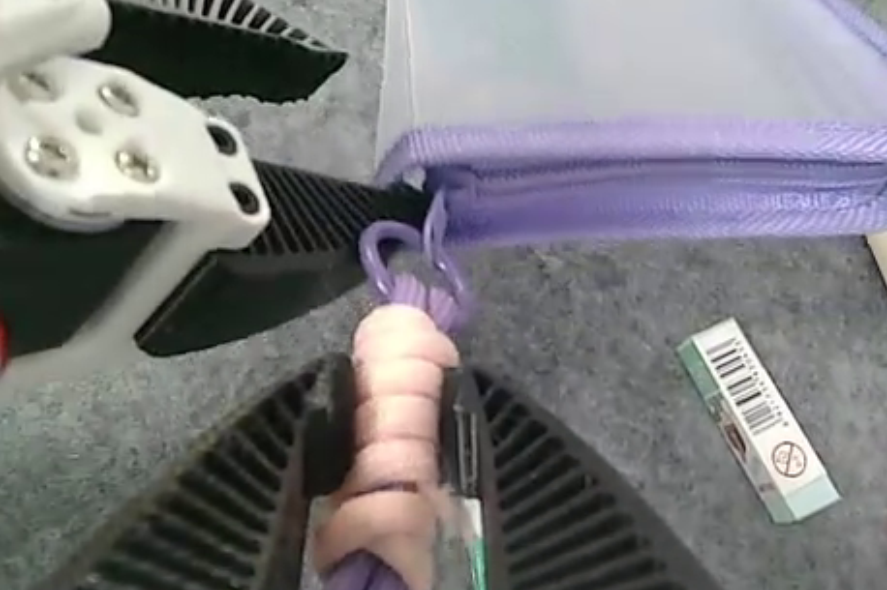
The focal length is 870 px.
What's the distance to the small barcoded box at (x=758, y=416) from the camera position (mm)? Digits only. 254
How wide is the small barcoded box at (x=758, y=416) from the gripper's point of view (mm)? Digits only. 21
